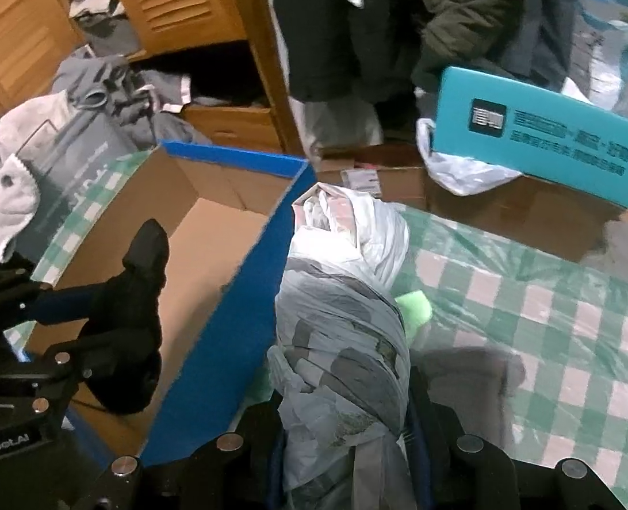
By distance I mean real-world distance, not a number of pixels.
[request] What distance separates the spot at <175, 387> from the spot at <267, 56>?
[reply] 0.752 metres.
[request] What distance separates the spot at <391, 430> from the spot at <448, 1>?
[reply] 0.551 metres.
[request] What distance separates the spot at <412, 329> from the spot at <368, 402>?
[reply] 0.239 metres.
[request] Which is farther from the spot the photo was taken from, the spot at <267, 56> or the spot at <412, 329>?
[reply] The spot at <267, 56>.
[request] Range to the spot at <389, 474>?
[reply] 0.076 metres.
